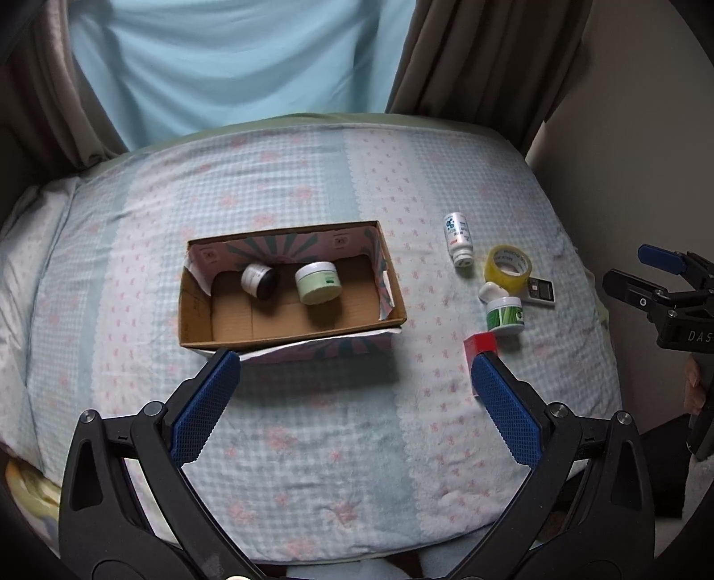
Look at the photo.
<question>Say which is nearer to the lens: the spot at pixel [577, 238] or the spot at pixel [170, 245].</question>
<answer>the spot at pixel [170, 245]</answer>
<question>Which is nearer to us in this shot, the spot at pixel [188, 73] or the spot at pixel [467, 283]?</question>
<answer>the spot at pixel [467, 283]</answer>
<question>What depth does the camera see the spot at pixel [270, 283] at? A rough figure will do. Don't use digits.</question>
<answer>forty-three centimetres</answer>
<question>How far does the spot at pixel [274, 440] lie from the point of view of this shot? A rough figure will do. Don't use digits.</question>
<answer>thirty-five centimetres</answer>
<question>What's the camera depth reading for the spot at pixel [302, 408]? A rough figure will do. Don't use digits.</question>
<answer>thirty-eight centimetres</answer>
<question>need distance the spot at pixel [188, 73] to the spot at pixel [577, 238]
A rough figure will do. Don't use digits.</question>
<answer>one hundred forty-seven centimetres</answer>
